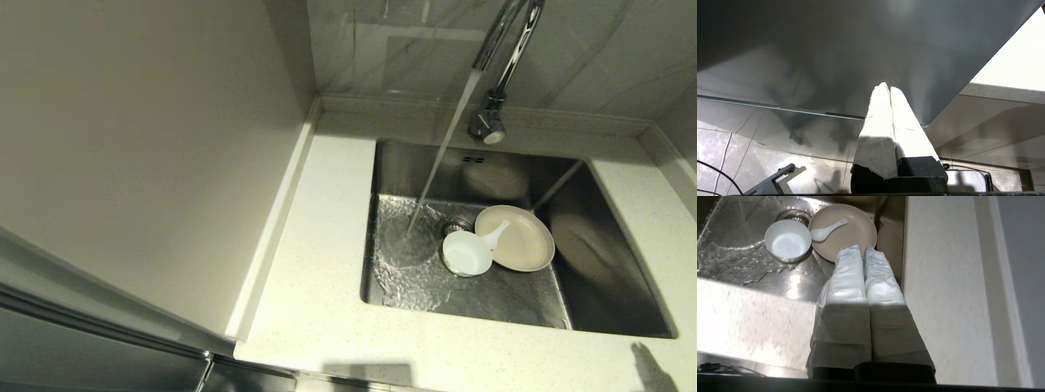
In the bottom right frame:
the cream plate at (x=855, y=232) camera distance	679 millimeters
breadth of the small white bowl at (x=788, y=240)	125 millimeters
straight-line distance the white spoon at (x=827, y=231) to the small white bowl at (x=788, y=240)	119 millimeters
the small white bowl at (x=788, y=240) camera depth	632 millimeters
